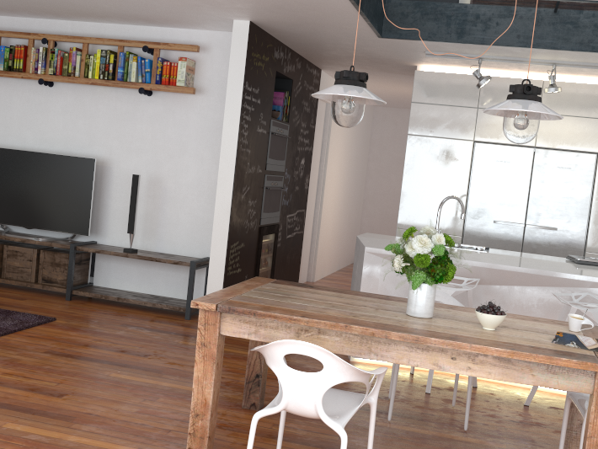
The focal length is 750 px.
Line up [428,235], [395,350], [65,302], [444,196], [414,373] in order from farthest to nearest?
[444,196] > [65,302] > [414,373] > [428,235] > [395,350]

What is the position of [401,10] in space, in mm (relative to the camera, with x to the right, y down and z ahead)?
(818, -1710, 5939)

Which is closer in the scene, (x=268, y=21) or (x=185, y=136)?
(x=268, y=21)

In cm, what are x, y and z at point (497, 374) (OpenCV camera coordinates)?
(83, 63, 311)

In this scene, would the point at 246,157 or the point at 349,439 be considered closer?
the point at 349,439

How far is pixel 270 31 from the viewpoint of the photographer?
20.8 feet

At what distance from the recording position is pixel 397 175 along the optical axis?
11817 millimetres

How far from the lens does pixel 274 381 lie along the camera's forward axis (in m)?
4.84

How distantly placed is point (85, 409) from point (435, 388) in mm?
2313

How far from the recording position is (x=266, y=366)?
426 centimetres

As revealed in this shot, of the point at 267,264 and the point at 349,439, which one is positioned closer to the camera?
the point at 349,439

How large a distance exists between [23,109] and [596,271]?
5.28 m

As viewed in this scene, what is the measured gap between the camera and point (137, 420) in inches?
153

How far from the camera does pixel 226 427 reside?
3912mm

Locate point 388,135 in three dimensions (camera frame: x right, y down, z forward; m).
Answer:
(1.43, -1.42, 11.83)

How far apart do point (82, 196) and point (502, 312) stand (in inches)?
178

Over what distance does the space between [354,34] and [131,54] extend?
2029 mm

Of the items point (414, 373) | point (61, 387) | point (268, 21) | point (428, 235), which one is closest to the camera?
point (428, 235)

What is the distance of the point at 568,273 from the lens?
5.05m

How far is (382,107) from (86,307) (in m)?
6.74

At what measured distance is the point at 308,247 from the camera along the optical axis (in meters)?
9.18

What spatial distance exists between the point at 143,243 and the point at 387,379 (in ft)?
9.23

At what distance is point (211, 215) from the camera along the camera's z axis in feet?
22.0
